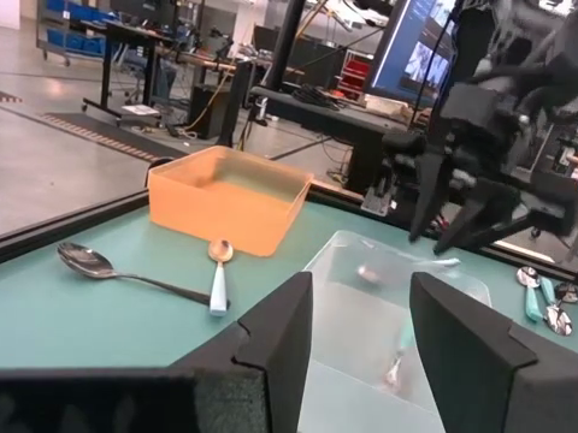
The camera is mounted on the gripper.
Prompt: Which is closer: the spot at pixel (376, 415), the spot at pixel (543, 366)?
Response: the spot at pixel (543, 366)

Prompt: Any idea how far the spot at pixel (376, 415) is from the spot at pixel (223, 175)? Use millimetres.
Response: approx. 565mm

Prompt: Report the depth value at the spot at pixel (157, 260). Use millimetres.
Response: approx. 448mm

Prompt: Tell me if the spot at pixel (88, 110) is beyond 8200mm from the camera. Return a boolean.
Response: false

